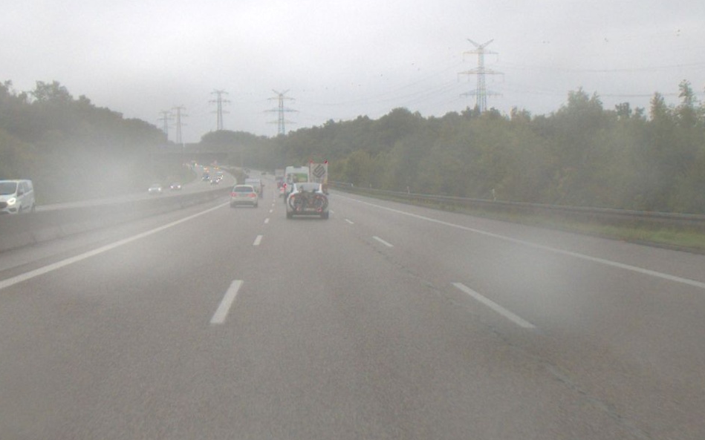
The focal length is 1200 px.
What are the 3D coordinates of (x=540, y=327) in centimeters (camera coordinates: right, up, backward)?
(204, -111, -1322)

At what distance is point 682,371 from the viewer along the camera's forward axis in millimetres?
10202

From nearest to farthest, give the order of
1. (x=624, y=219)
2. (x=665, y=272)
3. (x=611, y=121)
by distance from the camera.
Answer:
(x=665, y=272) < (x=624, y=219) < (x=611, y=121)

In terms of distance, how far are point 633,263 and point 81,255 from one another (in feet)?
37.6

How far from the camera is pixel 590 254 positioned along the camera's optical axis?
27224mm

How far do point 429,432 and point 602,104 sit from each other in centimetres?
5425

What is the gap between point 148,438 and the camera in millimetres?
7388

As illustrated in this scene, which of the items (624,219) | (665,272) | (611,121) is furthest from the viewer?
(611,121)

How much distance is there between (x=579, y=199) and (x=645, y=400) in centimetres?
5013

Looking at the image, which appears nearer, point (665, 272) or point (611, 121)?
point (665, 272)

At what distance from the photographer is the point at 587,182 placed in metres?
57.9

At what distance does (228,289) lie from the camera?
57.8ft

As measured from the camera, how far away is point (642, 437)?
7568 mm

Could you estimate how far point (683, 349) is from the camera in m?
11.6

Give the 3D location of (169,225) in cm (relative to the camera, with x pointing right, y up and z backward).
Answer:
(-677, -18, -4403)

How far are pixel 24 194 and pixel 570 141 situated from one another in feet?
92.2

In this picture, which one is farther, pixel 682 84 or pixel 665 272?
pixel 682 84

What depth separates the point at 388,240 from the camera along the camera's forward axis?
110ft

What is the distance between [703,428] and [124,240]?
84.7 feet

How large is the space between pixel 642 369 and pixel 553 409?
204 centimetres

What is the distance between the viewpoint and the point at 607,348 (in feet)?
38.2

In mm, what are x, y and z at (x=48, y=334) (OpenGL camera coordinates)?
(-3103, -1117, -12128)
